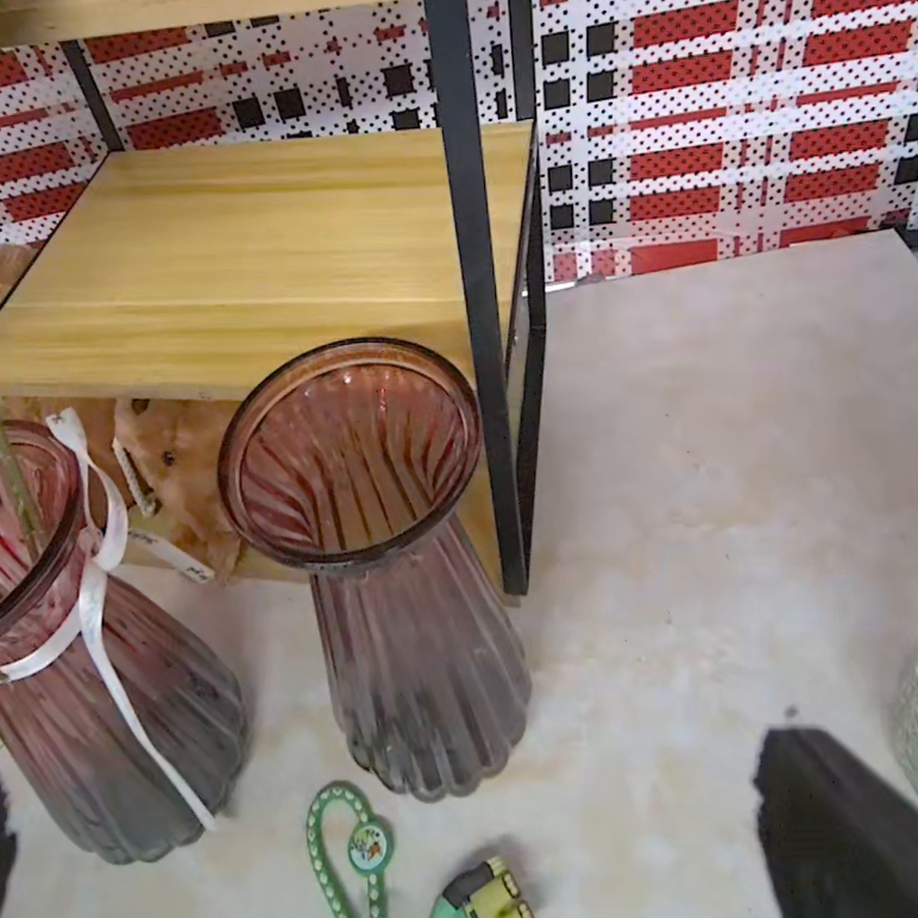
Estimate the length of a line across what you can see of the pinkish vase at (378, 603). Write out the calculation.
Actual size ≈ 21.5 cm
Opposite edges: (327, 346), (417, 797)
Apparent size = √((417 - 327)² + (797 - 346)²) = 460 px
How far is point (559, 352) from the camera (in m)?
0.59
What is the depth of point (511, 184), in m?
0.44
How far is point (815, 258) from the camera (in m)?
0.61
